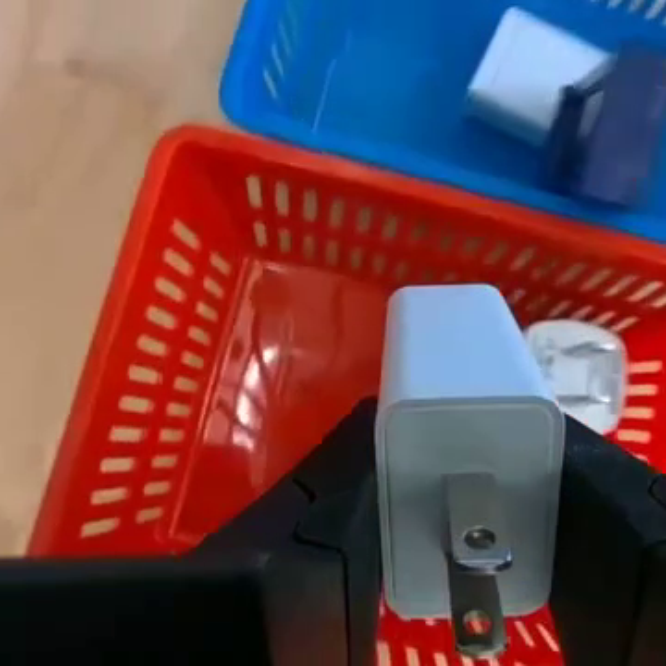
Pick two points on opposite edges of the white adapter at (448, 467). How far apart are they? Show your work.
Actual span ≈ 2.5 cm
Edge pixels: (375, 462), (560, 475)
Span in the image = sqrt((560 - 375)^2 + (475 - 462)^2) = 185 px
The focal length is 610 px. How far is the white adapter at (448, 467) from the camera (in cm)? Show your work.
Depth = focal length * actual span / span in the image = 610 * 2.5 / 185 = 8.2 cm
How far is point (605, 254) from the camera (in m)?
0.147
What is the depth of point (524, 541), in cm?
8.1
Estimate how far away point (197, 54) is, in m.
0.196
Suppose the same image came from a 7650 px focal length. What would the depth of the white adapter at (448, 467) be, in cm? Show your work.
Depth = focal length * actual span / span in the image = 7650 * 2.5 / 185 = 103.4 cm
